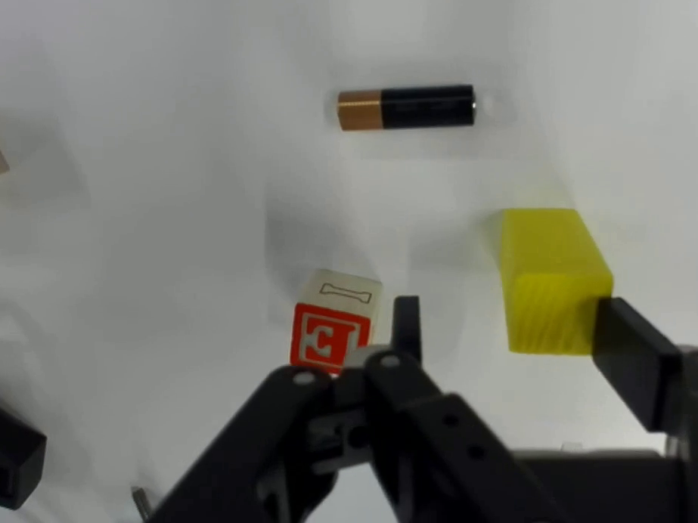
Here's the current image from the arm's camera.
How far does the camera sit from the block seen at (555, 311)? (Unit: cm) About 16.3 centimetres.
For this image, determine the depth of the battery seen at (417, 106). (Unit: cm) Approximately 18.5 centimetres.
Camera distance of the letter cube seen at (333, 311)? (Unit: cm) The camera is 20.2 centimetres from the letter cube seen at (333, 311).
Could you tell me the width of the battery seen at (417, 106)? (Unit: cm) It measures about 1.3 centimetres.
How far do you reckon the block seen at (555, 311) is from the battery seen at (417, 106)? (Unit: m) 0.080 metres
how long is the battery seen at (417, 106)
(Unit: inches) Best guess, 1.8 inches.
